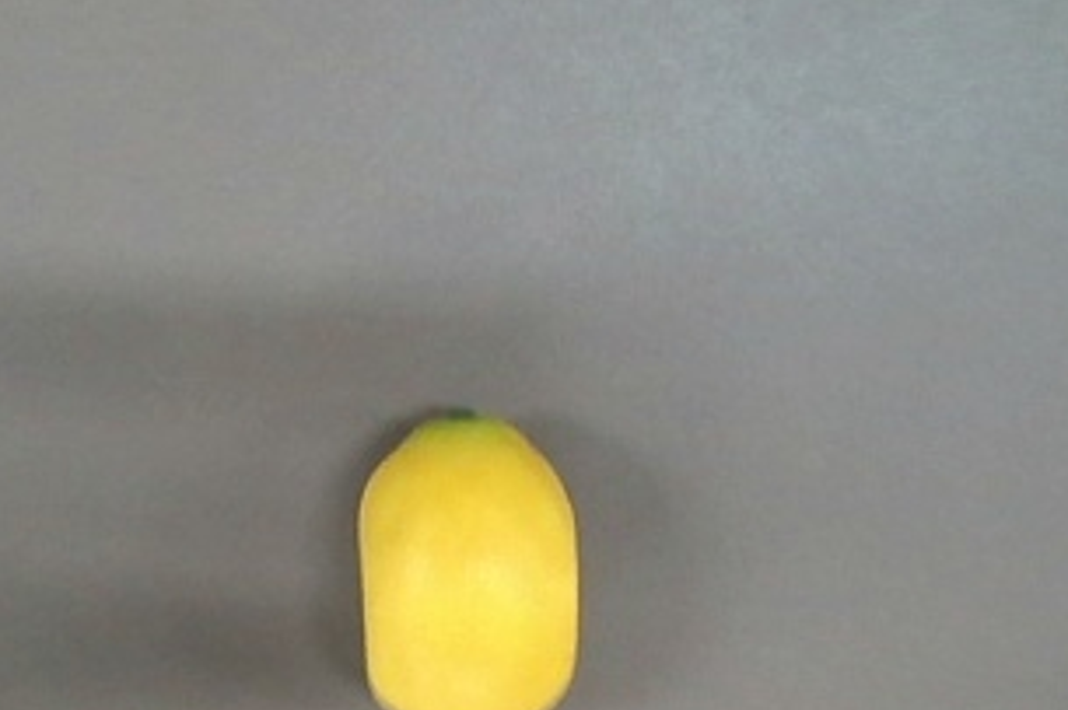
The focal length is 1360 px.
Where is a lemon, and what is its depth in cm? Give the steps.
Pixel: (463, 512)
Opposite edges: (361, 587), (575, 575)
Span in pixels = √((575 - 361)² + (587 - 575)²) = 214 px
Physical span ≈ 5.4 cm
Depth = focal length · physical span / span in pixels = 1360 · 5.4 / 214 = 34.3 cm
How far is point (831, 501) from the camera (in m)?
0.379
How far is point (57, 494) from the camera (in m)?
0.395
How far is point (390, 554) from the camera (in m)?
0.344
